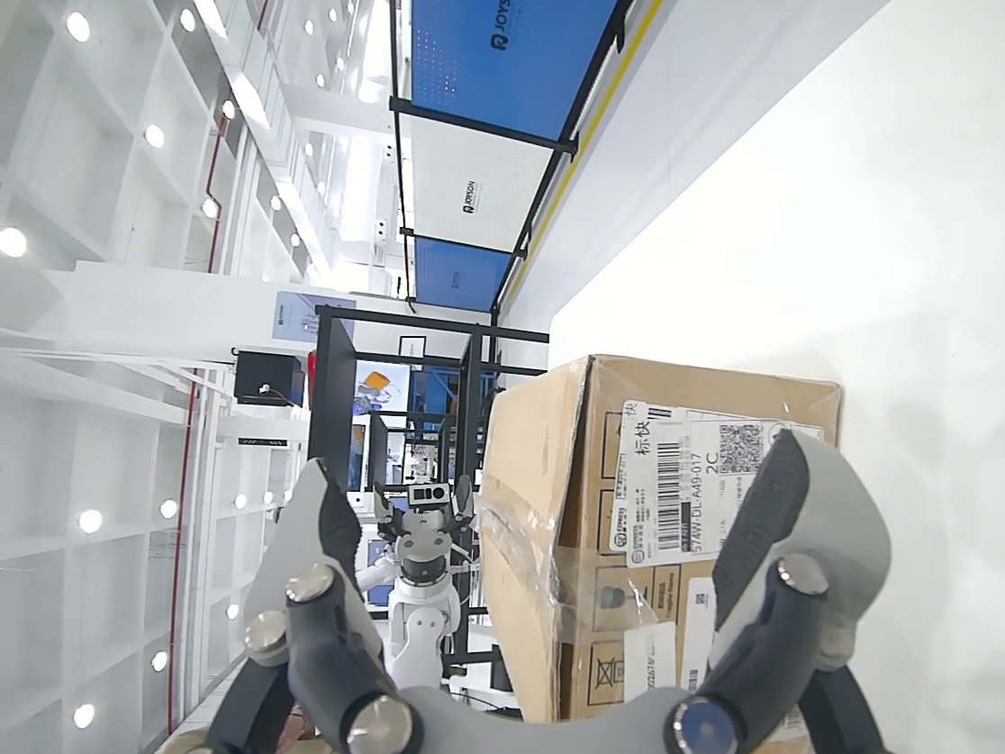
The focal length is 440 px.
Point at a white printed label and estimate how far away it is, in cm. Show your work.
Location: (693, 470)
Edges: (704, 559), (724, 414)
Span in the image = sqrt((724 - 704)**2 + (559 - 414)**2) = 146 px
Actual span ~ 7.4 cm
Depth = focal length * actual span / span in the image = 440 * 7.4 / 146 = 22.3 cm
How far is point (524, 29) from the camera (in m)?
1.87
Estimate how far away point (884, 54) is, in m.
0.23
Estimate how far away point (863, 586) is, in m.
0.08
